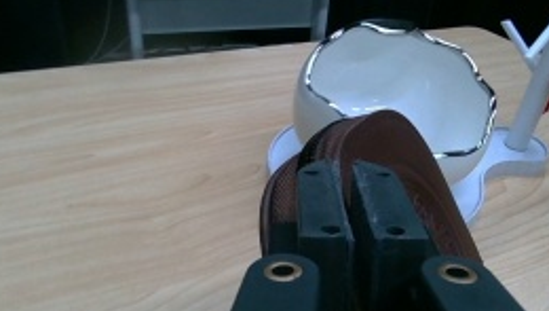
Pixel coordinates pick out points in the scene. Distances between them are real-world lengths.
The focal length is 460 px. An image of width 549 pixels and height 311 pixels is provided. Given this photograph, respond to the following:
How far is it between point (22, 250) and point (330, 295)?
0.26m

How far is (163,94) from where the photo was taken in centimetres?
46.4

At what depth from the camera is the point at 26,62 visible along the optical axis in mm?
1603

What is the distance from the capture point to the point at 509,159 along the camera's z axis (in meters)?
0.38

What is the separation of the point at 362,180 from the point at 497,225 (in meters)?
0.28

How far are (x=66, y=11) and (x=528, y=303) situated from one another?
1612mm

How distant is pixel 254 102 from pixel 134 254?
8.83 inches

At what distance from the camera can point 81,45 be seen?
5.494 feet

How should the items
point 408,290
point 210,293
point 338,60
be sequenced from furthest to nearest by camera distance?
point 338,60 → point 210,293 → point 408,290

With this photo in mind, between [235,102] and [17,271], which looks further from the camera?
[235,102]

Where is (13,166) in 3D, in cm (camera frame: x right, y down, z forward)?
(-19.3, 0.8, 34.9)

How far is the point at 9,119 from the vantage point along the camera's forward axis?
405mm

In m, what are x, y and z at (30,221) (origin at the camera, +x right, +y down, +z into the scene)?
(-0.157, 0.043, 0.302)

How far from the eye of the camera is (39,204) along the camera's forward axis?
1.039 ft

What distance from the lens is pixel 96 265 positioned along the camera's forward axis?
27.4 centimetres

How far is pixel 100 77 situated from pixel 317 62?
0.894ft

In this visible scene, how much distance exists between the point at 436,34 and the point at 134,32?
4.107 ft

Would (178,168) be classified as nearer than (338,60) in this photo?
No

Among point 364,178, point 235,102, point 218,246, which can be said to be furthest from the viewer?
point 235,102

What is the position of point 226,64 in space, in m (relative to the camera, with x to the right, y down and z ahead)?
(-0.054, -0.105, 0.540)

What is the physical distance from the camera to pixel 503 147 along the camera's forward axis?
399 millimetres

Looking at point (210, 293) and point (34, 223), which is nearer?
point (210, 293)

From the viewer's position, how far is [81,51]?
5.536ft
